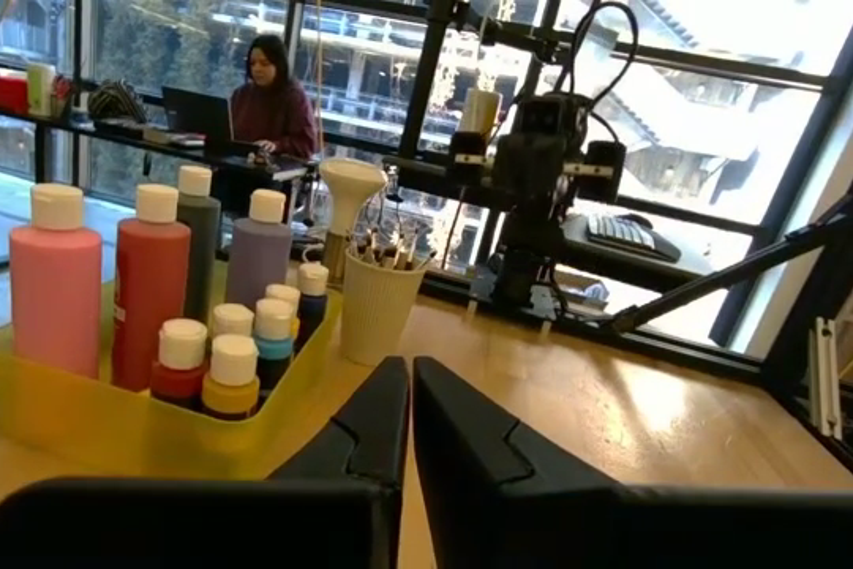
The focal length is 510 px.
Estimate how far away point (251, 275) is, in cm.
42.1
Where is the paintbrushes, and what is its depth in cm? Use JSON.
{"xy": [383, 250], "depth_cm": 49.6}
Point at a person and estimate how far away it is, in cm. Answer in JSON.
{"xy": [269, 95], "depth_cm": 236.8}
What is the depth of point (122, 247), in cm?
35.3
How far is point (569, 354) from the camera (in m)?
0.667
